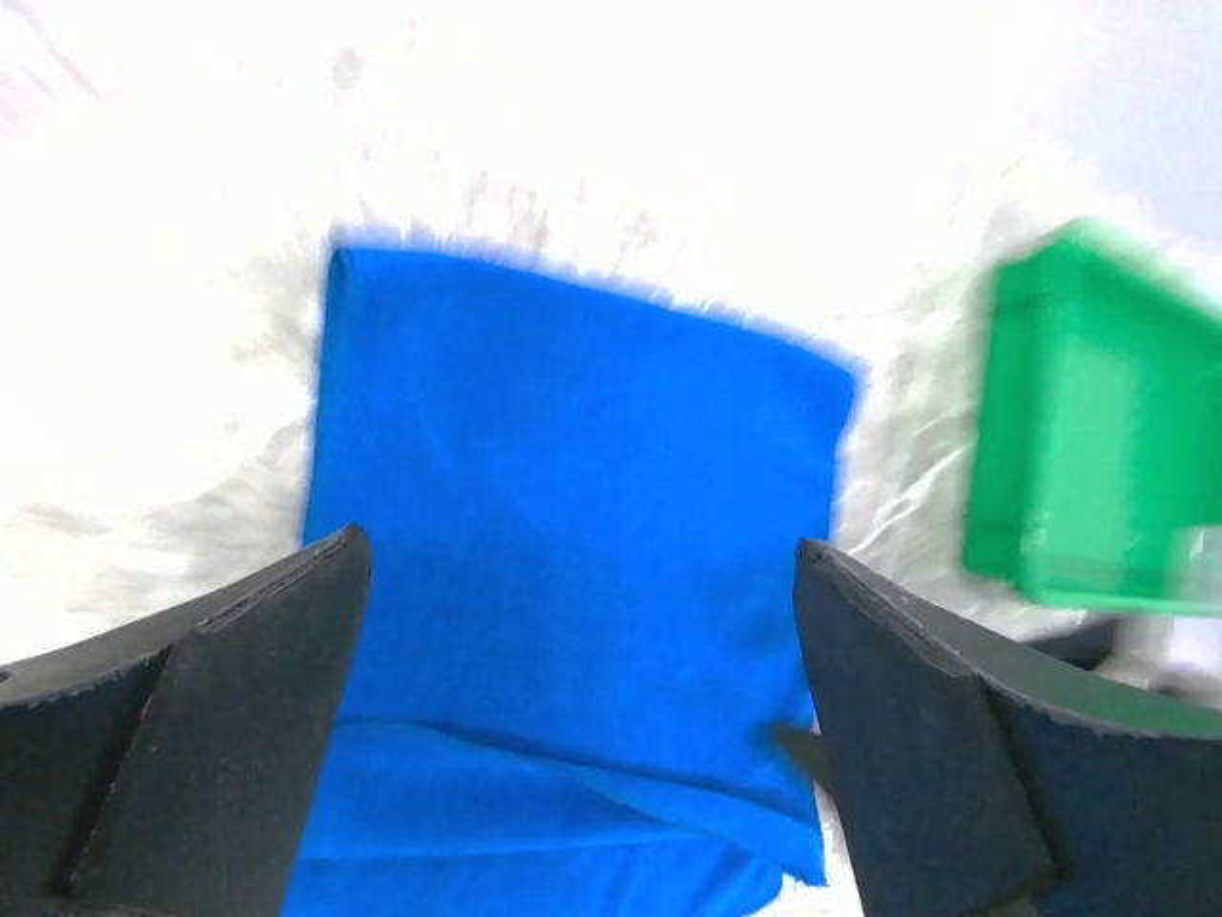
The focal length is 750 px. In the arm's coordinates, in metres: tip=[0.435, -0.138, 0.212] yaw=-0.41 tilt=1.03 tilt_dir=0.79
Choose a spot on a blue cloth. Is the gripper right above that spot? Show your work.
Blue cloth: at (583, 472)
Going straight down, the gripper lands at: (363, 518)
Error right in the image ≈ 0.102 m
Error up in the image ≈ 0.021 m
Image right, in the arm's axes = (cos(yaw), sin(yaw)) = (cos(-0.41), sin(-0.41)) = (0.917, -0.399)
Image up, in the arm's axes = (-sin(yaw), cos(yaw)) = (0.399, 0.917)
Move = error right × image right + error up × image up = 0.102 × (0.917, -0.399) + 0.021 × (0.399, 0.917) = (0.102, -0.021) m
Goal = tip + move = (0.435, -0.138) + (0.102, -0.021) = (0.537, -0.159) m
Length of the move = √(0.102² + (-0.021)²) = 0.104 m
Lined up (within 0.02 m)? 0.104 ≥ 0.02, so no
